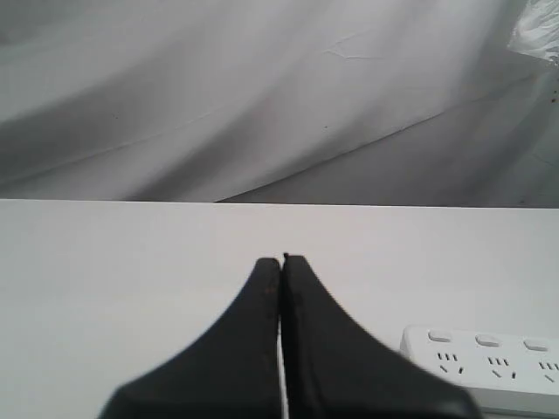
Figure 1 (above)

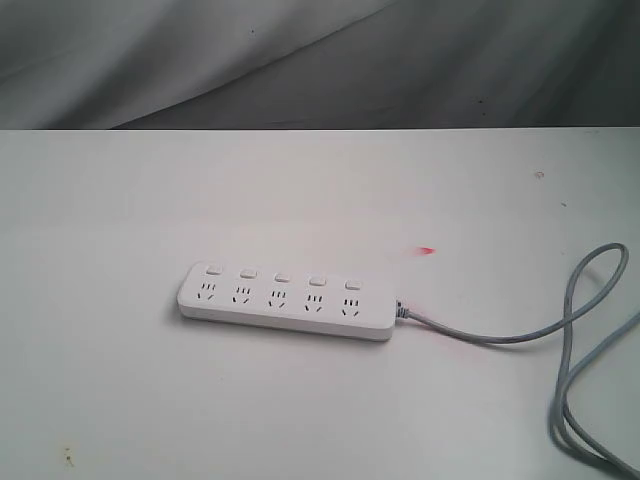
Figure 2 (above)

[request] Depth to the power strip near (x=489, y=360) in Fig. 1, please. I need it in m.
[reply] Around 0.36 metres
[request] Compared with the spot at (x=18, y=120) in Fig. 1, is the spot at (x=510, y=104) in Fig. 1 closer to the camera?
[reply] No
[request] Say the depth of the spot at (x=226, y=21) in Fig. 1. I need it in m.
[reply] Around 0.86 metres
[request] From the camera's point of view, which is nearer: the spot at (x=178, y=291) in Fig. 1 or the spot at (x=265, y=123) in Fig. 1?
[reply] The spot at (x=178, y=291) in Fig. 1
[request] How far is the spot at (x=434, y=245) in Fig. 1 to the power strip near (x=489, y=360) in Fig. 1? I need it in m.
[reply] Around 0.26 metres
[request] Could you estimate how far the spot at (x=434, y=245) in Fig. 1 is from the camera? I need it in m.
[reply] Around 0.60 metres
